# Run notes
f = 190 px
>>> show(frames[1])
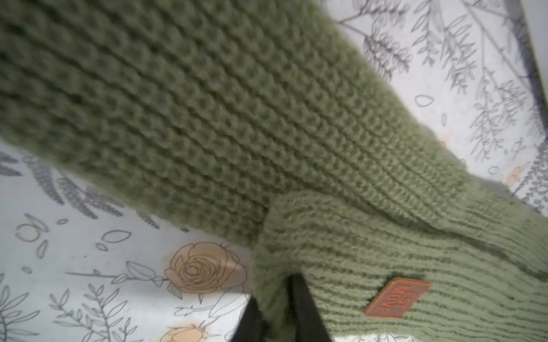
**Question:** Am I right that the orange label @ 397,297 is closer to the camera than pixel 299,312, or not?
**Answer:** No.

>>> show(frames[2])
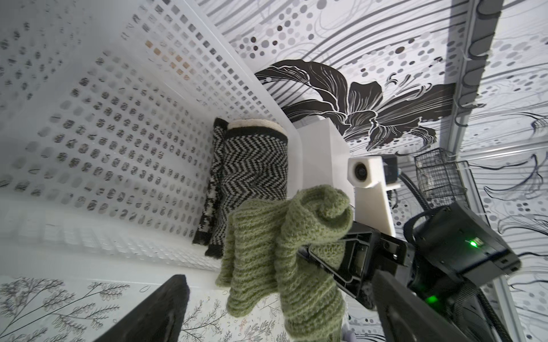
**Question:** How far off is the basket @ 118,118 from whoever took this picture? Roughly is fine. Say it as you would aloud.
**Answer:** Two hundred thirty-five millimetres.

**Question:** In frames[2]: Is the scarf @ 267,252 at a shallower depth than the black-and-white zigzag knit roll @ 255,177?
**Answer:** Yes.

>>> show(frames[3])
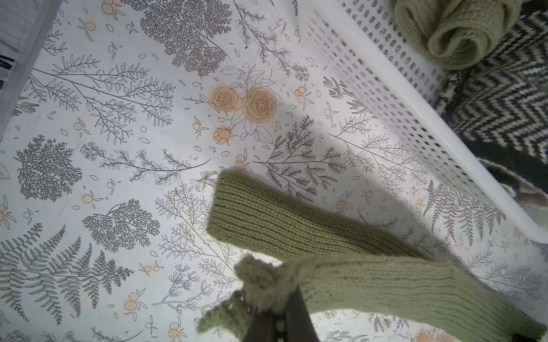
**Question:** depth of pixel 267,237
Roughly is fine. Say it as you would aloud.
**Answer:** Two hundred twenty-six millimetres.

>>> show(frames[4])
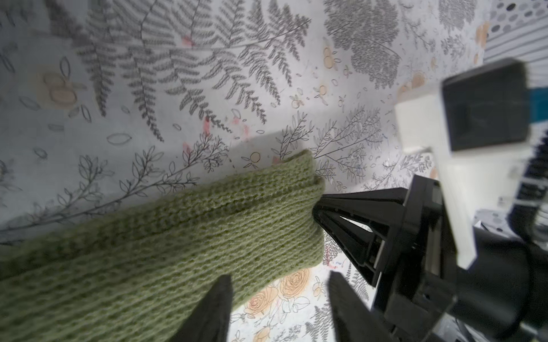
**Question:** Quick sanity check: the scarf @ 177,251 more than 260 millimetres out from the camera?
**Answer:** No.

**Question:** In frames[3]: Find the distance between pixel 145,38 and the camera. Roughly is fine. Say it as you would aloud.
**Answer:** Two hundred eight millimetres.

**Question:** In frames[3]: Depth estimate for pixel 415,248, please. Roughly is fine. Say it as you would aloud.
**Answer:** Two hundred seventy-five millimetres.

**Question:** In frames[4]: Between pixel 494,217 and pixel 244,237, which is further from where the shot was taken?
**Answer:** Pixel 494,217.

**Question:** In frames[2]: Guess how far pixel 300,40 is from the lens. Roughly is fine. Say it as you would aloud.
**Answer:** Three hundred seventy-one millimetres.

